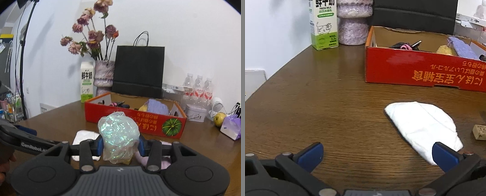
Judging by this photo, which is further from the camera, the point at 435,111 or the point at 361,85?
the point at 361,85

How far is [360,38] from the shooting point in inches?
20.72

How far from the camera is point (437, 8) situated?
42.6 cm

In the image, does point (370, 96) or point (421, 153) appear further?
point (370, 96)

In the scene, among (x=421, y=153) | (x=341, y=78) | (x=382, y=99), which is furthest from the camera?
(x=341, y=78)

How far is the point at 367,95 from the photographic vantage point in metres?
0.285

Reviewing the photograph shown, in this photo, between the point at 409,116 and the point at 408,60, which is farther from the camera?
the point at 408,60

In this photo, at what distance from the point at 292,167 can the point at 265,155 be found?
0.440 ft

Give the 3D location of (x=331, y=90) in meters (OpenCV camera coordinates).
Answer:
(-0.061, -0.014, 0.302)

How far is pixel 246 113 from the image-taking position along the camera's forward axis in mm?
242

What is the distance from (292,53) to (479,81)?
71.3cm

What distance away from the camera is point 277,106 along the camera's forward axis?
0.259 meters

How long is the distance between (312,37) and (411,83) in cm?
36.5

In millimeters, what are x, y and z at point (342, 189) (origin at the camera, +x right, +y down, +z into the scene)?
(-24, 88, 147)

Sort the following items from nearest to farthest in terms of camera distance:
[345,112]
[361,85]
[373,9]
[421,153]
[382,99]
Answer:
[421,153] < [345,112] < [382,99] < [361,85] < [373,9]

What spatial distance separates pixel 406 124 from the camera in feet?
0.682

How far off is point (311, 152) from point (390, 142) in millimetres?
110

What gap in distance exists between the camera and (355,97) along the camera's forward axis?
0.924 feet

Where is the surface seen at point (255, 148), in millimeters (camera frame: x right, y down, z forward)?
(-146, 65, 182)

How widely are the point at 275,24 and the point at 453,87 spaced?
2.390 ft

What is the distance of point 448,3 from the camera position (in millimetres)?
409

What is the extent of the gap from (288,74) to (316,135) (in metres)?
0.216

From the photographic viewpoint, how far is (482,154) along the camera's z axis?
0.174 metres
